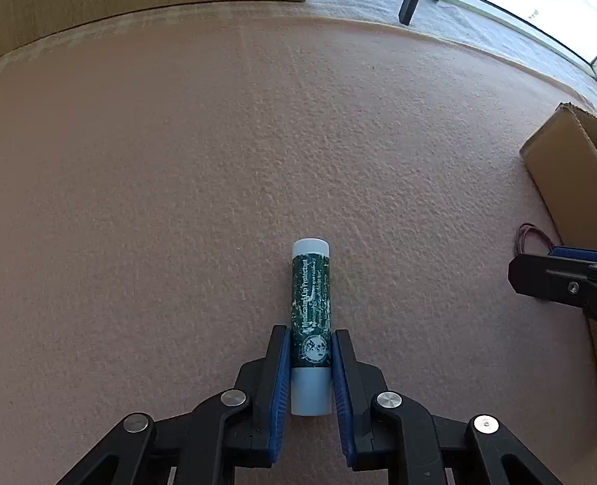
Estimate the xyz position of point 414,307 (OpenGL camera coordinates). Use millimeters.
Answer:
(55, -31, -142)

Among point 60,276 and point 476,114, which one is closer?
point 60,276

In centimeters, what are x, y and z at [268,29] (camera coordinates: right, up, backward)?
(-2.6, 17.8, -22.4)

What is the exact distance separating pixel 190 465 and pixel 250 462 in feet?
0.06

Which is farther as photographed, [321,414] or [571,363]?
[571,363]

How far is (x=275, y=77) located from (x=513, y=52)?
1.401ft

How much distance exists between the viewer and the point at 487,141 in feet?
0.69

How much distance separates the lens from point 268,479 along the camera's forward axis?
3.97 inches

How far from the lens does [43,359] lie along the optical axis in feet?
0.33

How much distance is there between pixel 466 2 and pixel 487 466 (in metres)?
0.63

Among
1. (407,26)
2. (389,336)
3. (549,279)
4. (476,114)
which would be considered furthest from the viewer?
(407,26)

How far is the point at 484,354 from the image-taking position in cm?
13.7

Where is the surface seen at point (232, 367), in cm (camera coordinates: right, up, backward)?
(-2.6, -4.9, -11.8)

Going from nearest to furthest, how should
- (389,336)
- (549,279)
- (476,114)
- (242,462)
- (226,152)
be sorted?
(242,462), (549,279), (389,336), (226,152), (476,114)

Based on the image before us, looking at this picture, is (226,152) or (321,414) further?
(226,152)

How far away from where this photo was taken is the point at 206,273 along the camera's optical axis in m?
0.13

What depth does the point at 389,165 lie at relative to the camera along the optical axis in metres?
0.18

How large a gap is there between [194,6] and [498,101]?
1.021ft

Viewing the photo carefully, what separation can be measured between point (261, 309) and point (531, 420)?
0.16 metres

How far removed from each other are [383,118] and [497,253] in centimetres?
11.3

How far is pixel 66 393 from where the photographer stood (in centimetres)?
9.9

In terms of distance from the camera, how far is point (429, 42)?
271mm

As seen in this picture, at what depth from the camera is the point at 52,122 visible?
15.4 cm
